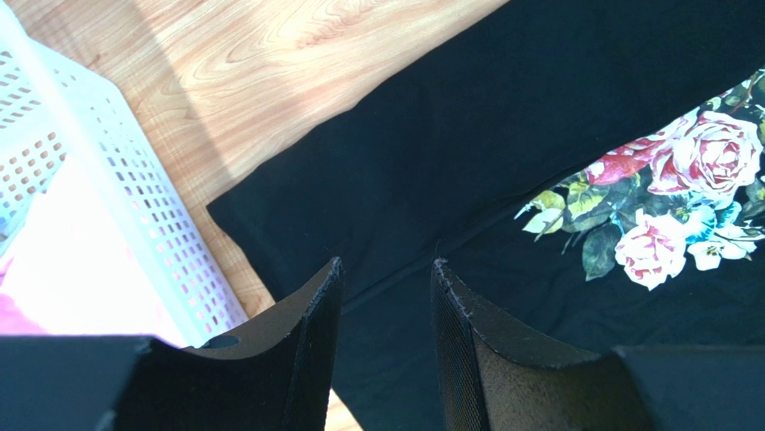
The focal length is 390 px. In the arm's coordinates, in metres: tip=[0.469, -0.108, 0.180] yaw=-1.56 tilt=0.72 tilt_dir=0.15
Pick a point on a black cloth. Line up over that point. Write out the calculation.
Black cloth: pixel (397, 190)
Going straight down, the gripper lands at: (413, 209)
Error right in the picture ≈ -0.014 m
Error up in the picture ≈ 0.015 m
Picture right, in the arm's axes = (cos(yaw), sin(yaw)) = (cos(-1.56), sin(-1.56)) = (0.011, -1.000)
Picture up, in the arm's axes = (-sin(yaw), cos(yaw)) = (1.000, 0.011)
Move = error right * picture right + error up * picture up = -0.014 * (0.011, -1.000) + 0.015 * (1.000, 0.011) = (0.015, 0.014) m
Goal = tip + move = (0.469, -0.108) + (0.015, 0.014) = (0.484, -0.094) m
Distance to move = sqrt(0.015^2 + 0.014^2) = 0.021 m
Lined up before the move (within 0.02 m)? 0.021 >= 0.02, so no
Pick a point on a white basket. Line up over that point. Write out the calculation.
White basket: pixel (64, 109)
Going straight down, the gripper lands at: (413, 209)
Error right in the picture ≈ -0.188 m
Error up in the picture ≈ 0.067 m
Picture right, in the arm's axes = (cos(yaw), sin(yaw)) = (cos(-1.56), sin(-1.56)) = (0.011, -1.000)
Picture up, in the arm's axes = (-sin(yaw), cos(yaw)) = (1.000, 0.011)
Move = error right * picture right + error up * picture up = -0.188 * (0.011, -1.000) + 0.067 * (1.000, 0.011) = (0.065, 0.189) m
Goal = tip + move = (0.469, -0.108) + (0.065, 0.189) = (0.534, 0.081) m
Distance to move = sqrt(0.065^2 + 0.189^2) = 0.200 m
Lined up before the move (within 0.02 m)? 0.200 >= 0.02, so no
